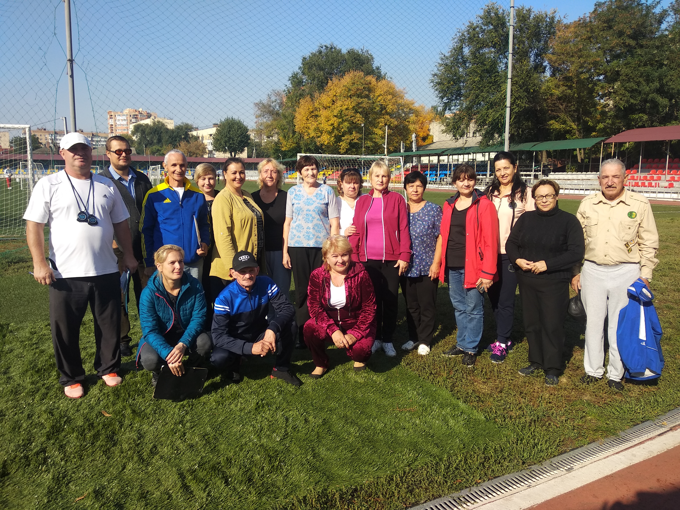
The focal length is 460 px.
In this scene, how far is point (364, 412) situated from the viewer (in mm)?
3471

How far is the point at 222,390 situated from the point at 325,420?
982 millimetres

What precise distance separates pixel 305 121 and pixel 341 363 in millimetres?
46100

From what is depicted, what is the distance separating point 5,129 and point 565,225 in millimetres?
13381

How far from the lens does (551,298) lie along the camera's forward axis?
3.89 m

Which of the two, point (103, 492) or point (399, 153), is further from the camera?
point (399, 153)

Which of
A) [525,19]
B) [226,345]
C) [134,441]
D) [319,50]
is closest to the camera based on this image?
[134,441]

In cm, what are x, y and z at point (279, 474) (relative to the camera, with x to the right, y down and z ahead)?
(-36, 132, 275)

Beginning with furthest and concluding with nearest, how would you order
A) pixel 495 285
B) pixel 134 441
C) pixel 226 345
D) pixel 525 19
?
1. pixel 525 19
2. pixel 495 285
3. pixel 226 345
4. pixel 134 441

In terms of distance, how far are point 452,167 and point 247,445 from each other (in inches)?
1746

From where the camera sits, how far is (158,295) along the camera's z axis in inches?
146

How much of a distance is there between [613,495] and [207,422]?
2.62 meters

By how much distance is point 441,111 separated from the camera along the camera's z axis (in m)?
43.4

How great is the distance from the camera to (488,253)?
160 inches

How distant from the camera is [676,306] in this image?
5.95 m

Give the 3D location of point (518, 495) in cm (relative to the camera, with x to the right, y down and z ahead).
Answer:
(100, 136, 257)

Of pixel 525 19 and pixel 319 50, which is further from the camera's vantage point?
pixel 319 50

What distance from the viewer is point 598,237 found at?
3.75 metres

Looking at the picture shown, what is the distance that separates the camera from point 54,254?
11.5 ft

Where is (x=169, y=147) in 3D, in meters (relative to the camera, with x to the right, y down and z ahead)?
(-16.51, -10.45, 44.28)

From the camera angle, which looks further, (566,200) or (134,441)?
(566,200)

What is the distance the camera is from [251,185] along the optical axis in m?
36.8

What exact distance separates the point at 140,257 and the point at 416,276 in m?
2.71
